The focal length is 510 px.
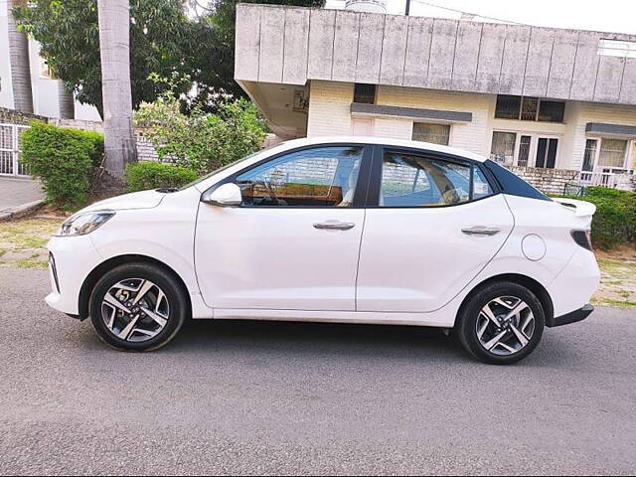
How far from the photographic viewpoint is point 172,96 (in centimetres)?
1108

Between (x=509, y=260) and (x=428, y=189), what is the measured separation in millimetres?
854

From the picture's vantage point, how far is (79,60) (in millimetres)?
20406

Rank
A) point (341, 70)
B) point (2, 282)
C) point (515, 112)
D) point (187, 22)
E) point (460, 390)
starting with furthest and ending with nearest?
point (187, 22) > point (515, 112) > point (341, 70) > point (2, 282) > point (460, 390)

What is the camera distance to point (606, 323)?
5602mm

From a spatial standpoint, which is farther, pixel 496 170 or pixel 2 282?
pixel 2 282

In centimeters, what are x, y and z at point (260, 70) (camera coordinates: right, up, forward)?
(-171, 503, 1523)

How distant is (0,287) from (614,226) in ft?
32.7

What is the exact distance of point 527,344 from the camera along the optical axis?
13.7ft

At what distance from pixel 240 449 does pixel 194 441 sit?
10.9 inches

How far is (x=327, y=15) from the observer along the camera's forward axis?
591 inches

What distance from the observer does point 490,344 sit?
416 centimetres

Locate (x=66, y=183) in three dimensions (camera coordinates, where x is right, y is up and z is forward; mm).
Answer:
(-4759, 1042, 9625)

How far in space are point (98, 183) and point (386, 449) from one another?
29.4 feet

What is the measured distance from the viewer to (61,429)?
115 inches

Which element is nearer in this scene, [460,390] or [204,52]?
[460,390]

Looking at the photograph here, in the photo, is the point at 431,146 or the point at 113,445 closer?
the point at 113,445

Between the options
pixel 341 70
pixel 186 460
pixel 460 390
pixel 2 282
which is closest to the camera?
pixel 186 460

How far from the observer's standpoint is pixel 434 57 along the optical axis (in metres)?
15.5

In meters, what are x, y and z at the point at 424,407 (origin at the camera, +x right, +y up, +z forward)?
(0.72, -1.14, 3.42)

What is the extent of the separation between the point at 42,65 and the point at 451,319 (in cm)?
3544

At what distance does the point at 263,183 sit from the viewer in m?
4.07

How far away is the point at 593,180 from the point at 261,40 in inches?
471
